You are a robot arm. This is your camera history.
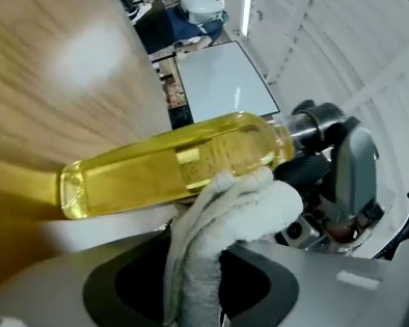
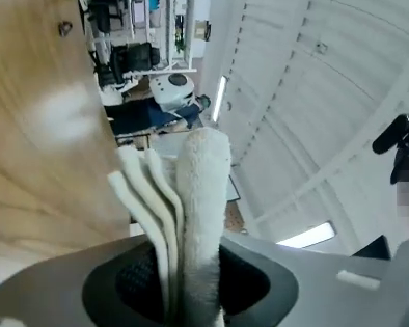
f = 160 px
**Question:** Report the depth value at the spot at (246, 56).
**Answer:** Approx. 9.4 ft

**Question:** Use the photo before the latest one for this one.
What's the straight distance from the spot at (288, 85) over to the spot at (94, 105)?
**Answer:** Approx. 12.1 ft

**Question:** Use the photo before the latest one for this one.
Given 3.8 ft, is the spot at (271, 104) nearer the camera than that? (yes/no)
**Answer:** No

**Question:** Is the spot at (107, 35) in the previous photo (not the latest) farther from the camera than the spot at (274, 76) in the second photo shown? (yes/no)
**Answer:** No

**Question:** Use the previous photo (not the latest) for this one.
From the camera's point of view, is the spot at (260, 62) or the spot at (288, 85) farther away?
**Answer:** The spot at (260, 62)

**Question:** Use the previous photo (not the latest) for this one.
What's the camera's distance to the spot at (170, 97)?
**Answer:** Approx. 9.6 ft

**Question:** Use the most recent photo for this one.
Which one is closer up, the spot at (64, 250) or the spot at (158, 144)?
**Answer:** The spot at (64, 250)

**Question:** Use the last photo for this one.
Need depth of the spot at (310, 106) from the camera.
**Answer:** Approx. 6.4 ft

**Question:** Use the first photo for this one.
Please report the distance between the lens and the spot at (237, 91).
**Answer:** Approx. 5.2 ft

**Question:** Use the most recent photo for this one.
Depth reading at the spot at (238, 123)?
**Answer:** Approx. 12.2 ft

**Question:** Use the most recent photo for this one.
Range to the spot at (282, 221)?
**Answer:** Approx. 9.0 ft

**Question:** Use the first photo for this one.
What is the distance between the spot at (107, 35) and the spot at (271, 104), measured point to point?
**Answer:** Approx. 5.3 ft

